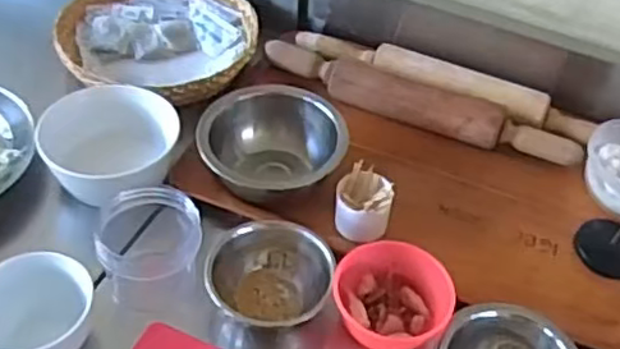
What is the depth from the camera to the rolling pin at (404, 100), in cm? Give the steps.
Edge pixels: (264, 44), (583, 156)
True span parallel to the image plane ≈ 37.0 cm
Apparent span = sqrt((583 - 264)^2 + (156 - 44)^2) = 338 px
Focal length ≈ 760 px
Distance from the camera = focal length * true span / apparent span = 760 * 37.0 / 338 = 83.2 cm
